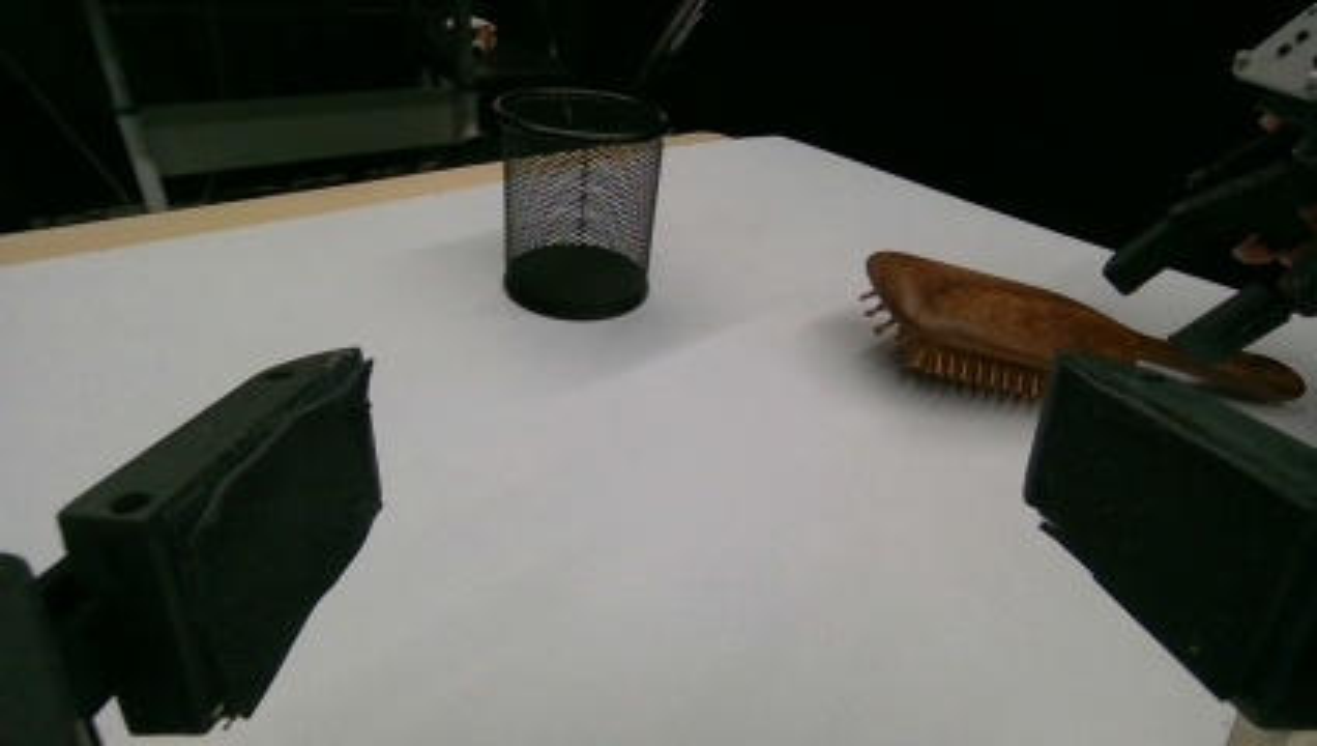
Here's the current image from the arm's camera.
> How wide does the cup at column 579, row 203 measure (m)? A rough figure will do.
Best guess: 0.08m.
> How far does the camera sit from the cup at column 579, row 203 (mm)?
Approximately 325mm.
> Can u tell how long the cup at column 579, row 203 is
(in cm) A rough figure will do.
Around 13cm, longest side.
